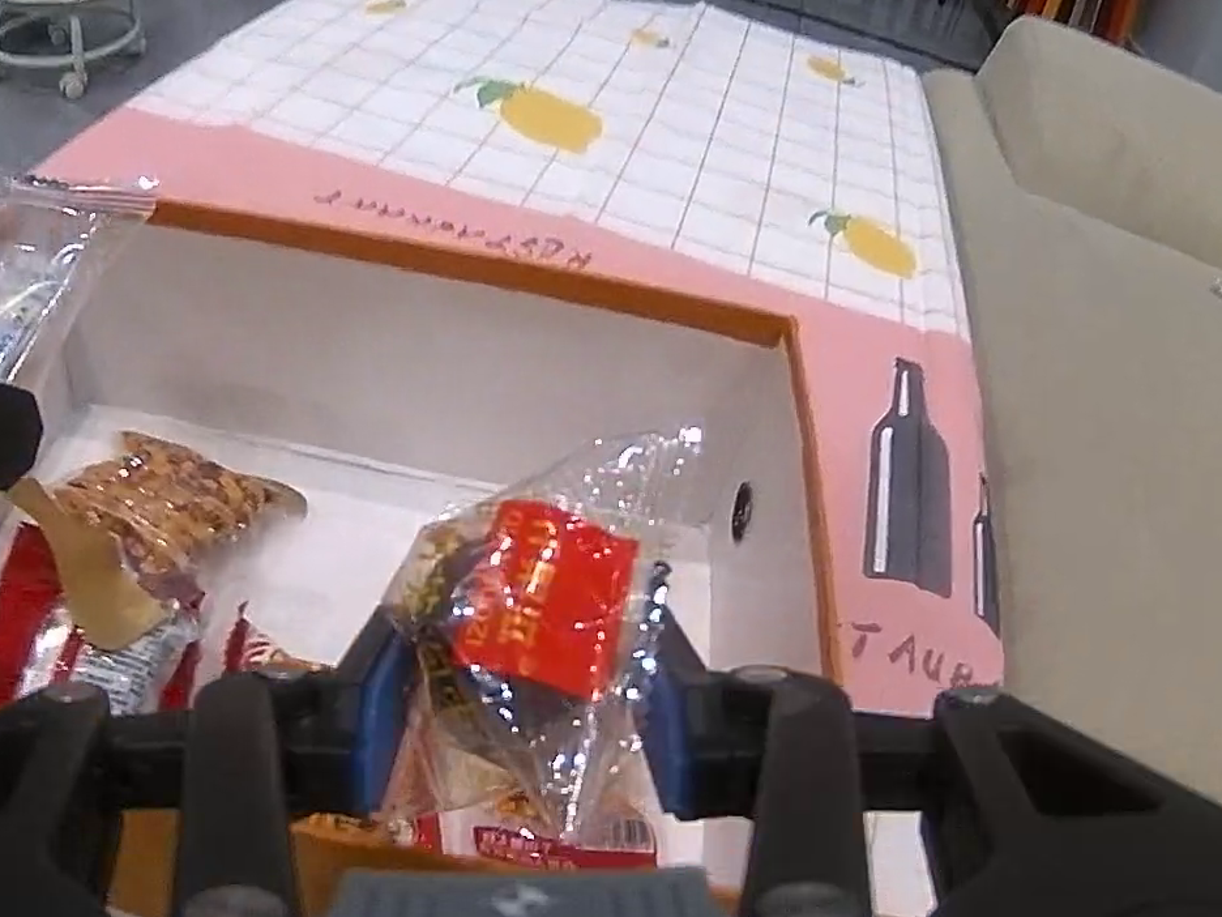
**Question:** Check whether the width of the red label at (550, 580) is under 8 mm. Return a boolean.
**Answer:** False

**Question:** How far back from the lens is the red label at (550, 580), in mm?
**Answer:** Roughly 126 mm

